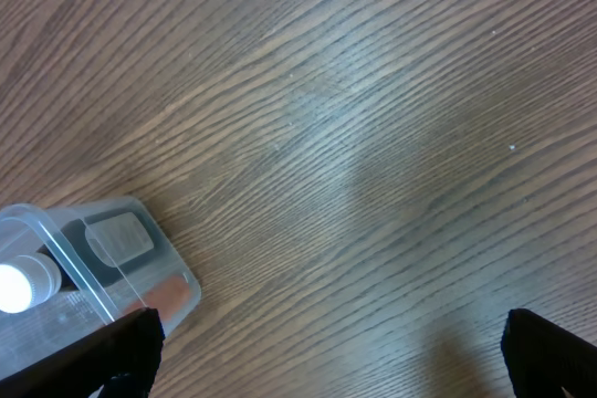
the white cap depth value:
20 cm
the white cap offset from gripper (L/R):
17 cm left
